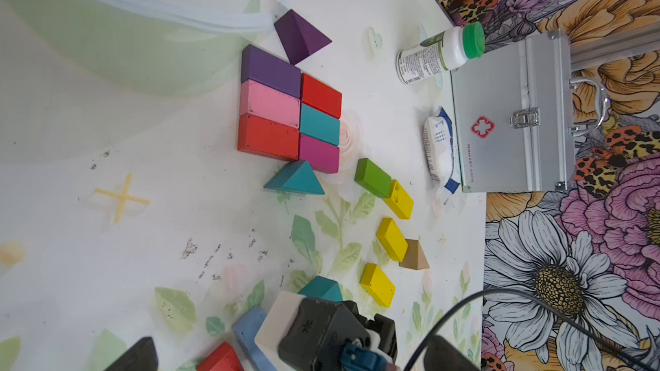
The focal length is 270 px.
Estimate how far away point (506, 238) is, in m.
0.718
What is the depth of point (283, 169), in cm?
27.6
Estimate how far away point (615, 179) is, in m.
0.592
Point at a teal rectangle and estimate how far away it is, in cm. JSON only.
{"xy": [320, 126], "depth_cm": 29.8}
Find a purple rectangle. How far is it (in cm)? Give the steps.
Pixel: (263, 68)
Edge pixels: (241, 62), (301, 79)
Apparent size = √((301 - 241)² + (79 - 62)²) = 62 px
Physical size ≈ 6.2 cm
Distance = focal length × physical size / apparent size = 270 × 6.2 / 62 = 27.0 cm
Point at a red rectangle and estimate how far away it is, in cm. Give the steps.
Pixel: (266, 138)
Edge pixels: (264, 155), (272, 121)
Apparent size = √((272 - 264)² + (155 - 121)²) = 35 px
Physical size ≈ 3.2 cm
Distance = focal length × physical size / apparent size = 270 × 3.2 / 35 = 24.7 cm
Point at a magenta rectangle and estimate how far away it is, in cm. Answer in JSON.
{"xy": [320, 153], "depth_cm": 29.7}
